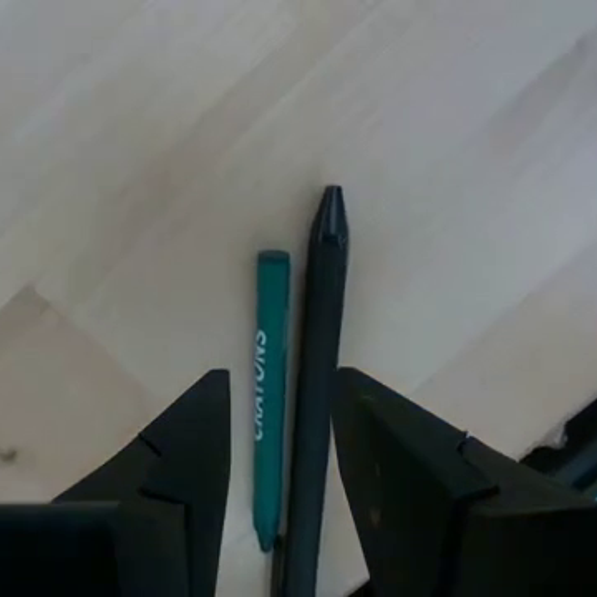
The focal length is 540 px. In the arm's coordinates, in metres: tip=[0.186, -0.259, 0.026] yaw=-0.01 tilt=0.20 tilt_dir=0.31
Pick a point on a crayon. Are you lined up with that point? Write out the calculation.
Crayon: at (264, 390)
Where the gripper would land: (244, 343)
Error right in the image ≈ 0.005 m
Error up in the image ≈ -0.013 m
Image right, in the arm's axes = (cos(yaw), sin(yaw)) = (cos(-0.01), sin(-0.01)) = (1.000, -0.010)
Image up, in the arm's axes = (-sin(yaw), cos(yaw)) = (0.010, 1.000)
Move = error right × image right + error up × image up = 0.005 × (1.000, -0.010) + (-0.013) × (0.010, 1.000) = (0.005, -0.013) m
Target = tip + move = (0.186, -0.259) + (0.005, -0.013) = (0.191, -0.272) m
Length of the move = √(0.005² + (-0.013)²) = 0.014 m
Lined up (within 0.02 m)? 0.014 < 0.02, so yes
